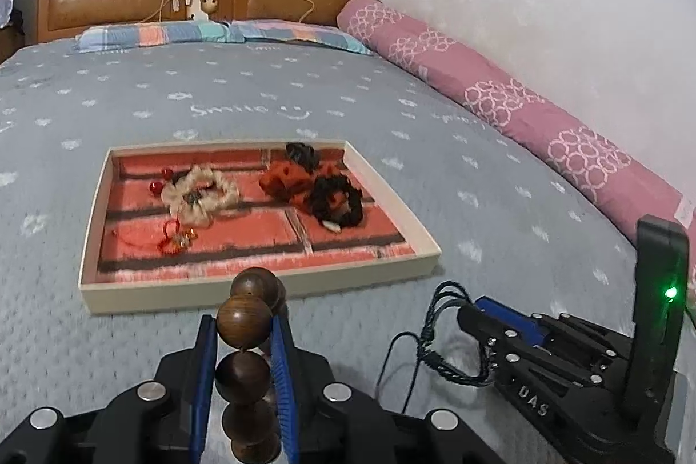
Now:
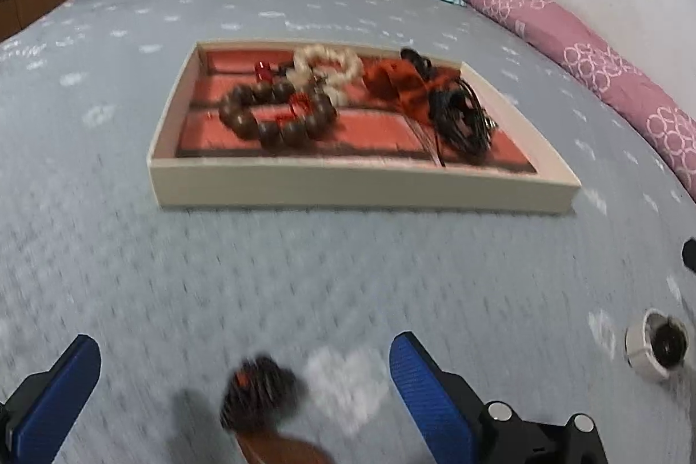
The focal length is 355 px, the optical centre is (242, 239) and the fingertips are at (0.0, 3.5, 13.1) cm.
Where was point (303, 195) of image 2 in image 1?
[192, 300]
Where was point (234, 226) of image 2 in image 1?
[145, 326]
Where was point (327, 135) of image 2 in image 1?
[216, 240]
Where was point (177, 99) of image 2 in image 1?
[96, 215]
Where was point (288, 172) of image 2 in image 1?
[180, 286]
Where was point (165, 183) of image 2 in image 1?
[92, 300]
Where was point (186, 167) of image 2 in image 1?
[106, 289]
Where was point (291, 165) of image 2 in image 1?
[181, 282]
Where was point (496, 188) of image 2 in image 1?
[355, 272]
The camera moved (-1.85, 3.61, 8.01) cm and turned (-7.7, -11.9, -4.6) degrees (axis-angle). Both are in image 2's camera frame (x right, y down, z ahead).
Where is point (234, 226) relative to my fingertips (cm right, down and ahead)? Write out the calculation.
Match in image 1: (145, 326)
Lens distortion: too large to triangulate
Depth by eye ≈ 20.6 cm
Right of the camera = (x - centre x) · depth / focal length = (234 - 242) · 20.6 / 355 = -0.5 cm
Down from the camera = (y - centre y) · depth / focal length = (226 - 239) · 20.6 / 355 = -0.8 cm
Offset = (right, down, depth) - fingertips = (-0.5, -0.8, 20.6) - (0.0, 3.5, 13.1) = (-0.5, -4.3, 7.5) cm
Between the fingers? no
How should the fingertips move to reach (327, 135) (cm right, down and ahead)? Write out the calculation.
Match in image 1: (216, 240)
Lens distortion: too large to triangulate
Depth by eye ≈ 26.8 cm
Right of the camera ≈ 6.8 cm
Down from the camera ≈ -8.2 cm
Offset = (right, down, depth) - fingertips = (6.8, -8.2, 26.8) - (0.0, 3.5, 13.1) = (6.8, -11.7, 13.7) cm
Between the fingers? no
